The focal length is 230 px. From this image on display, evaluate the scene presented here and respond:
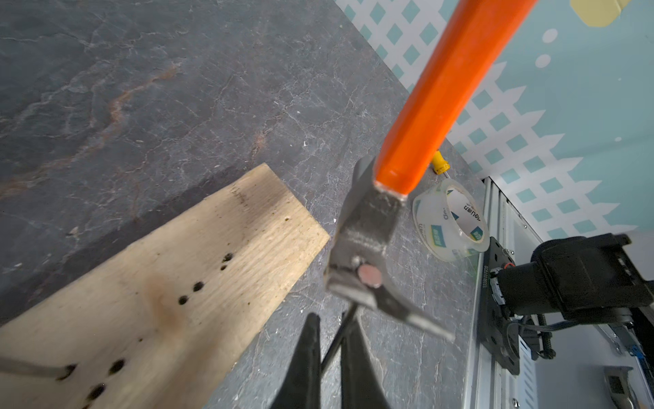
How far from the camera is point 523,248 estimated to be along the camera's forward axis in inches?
19.03

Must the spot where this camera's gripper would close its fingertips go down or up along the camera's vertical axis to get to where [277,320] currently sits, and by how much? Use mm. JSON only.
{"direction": "down", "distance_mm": 38}

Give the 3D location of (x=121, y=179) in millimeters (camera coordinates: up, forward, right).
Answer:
(12, 162, -148)

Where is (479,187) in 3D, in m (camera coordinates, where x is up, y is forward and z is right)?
(0.023, 0.517, 0.337)

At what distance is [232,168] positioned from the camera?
212mm

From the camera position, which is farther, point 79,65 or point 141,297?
point 79,65

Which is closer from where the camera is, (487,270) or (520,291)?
(520,291)

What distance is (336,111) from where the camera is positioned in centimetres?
34.2

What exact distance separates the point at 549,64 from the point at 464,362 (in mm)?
504

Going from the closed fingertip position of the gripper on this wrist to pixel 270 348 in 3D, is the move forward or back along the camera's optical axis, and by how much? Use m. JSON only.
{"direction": "forward", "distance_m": 0.070}

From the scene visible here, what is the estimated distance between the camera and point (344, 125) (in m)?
0.336

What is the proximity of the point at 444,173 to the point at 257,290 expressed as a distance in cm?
41.8

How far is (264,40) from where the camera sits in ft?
1.065

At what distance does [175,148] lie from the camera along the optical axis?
0.192m

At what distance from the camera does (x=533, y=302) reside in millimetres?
307

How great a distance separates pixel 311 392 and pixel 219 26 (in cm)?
36.2

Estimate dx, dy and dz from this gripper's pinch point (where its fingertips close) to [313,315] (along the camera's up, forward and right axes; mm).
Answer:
(6, -1, -7)

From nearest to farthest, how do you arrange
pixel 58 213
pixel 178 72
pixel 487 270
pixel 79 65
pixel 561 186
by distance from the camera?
pixel 58 213 → pixel 79 65 → pixel 178 72 → pixel 487 270 → pixel 561 186

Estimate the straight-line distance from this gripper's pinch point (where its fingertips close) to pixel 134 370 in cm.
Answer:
8.9

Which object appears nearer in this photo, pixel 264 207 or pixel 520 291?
pixel 264 207

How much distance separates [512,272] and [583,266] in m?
0.076

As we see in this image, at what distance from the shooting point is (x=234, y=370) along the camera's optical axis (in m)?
0.150

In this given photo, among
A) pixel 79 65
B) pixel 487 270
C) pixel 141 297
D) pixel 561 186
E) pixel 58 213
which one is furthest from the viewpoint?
pixel 561 186

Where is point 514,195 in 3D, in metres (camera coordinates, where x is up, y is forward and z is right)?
(0.007, 0.556, 0.449)

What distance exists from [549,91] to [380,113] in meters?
0.333

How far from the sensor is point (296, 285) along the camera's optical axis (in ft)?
0.641
